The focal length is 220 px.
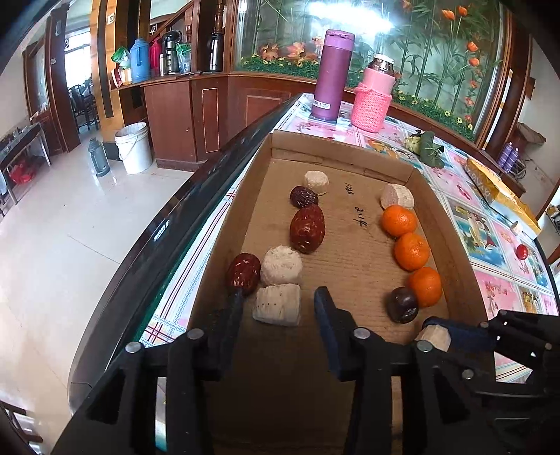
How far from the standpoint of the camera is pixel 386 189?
212mm

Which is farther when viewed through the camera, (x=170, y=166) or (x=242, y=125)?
(x=170, y=166)

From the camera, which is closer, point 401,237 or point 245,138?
point 401,237

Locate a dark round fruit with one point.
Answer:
(403, 305)

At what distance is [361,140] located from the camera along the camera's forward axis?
36.2 cm

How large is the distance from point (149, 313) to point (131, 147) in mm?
1733

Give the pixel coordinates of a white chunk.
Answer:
[277, 305]

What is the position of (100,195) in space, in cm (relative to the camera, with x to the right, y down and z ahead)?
(-141.4, -32.0, 125.4)

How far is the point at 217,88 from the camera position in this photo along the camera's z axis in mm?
1099

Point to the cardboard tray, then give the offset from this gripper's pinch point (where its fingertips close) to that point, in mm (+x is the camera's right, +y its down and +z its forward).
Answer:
(455, 252), offset (172, -18, 26)

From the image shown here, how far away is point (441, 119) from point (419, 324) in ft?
5.005

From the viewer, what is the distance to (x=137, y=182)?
4.531ft

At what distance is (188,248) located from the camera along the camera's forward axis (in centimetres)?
16.6

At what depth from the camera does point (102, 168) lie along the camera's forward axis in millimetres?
1387

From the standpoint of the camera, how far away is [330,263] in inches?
6.46

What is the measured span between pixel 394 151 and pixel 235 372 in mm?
441

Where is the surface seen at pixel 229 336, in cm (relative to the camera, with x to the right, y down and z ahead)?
(-2.0, 4.1, 7.9)

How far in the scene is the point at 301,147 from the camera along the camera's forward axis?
9.99 inches

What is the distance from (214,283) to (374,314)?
4.43 inches

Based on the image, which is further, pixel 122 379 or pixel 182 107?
pixel 182 107
